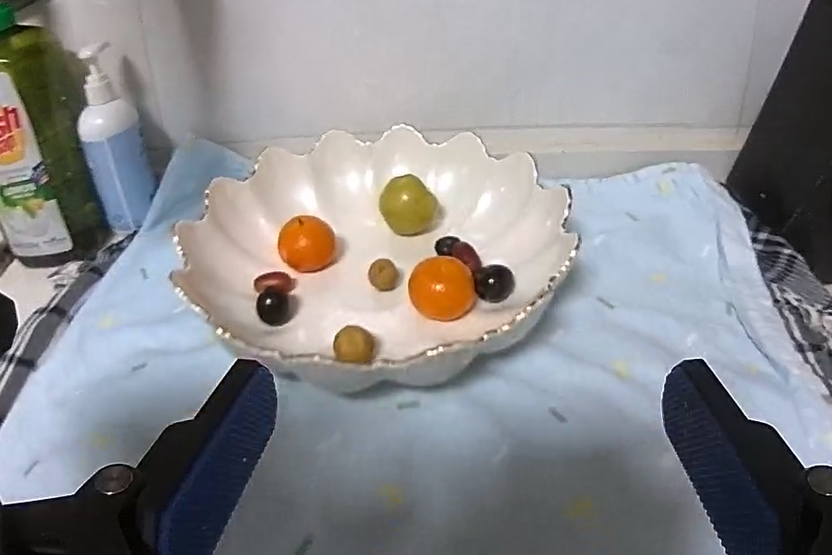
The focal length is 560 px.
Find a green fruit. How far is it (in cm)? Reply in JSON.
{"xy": [408, 206], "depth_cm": 44.3}
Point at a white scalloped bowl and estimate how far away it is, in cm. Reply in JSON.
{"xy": [494, 202], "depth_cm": 45.6}
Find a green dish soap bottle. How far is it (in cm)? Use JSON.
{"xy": [17, 88], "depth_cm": 34.0}
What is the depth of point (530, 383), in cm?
33.6
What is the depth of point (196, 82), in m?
0.471
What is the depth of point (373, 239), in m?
0.459
